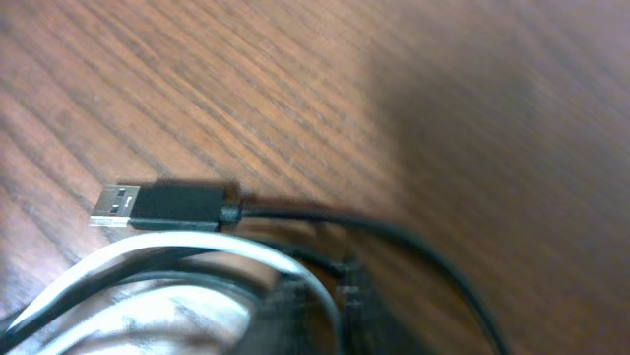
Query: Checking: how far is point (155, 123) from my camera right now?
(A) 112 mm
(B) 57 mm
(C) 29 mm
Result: A
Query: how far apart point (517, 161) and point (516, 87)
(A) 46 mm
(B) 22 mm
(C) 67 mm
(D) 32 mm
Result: D
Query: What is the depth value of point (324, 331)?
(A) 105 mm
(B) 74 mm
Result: A
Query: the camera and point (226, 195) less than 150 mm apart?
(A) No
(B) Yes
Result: B
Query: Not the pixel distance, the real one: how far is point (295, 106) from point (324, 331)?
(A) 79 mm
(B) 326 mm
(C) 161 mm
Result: A
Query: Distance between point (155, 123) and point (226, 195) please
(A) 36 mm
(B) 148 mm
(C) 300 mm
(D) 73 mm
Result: A
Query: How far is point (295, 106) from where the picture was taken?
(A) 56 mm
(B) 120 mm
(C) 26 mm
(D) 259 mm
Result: B
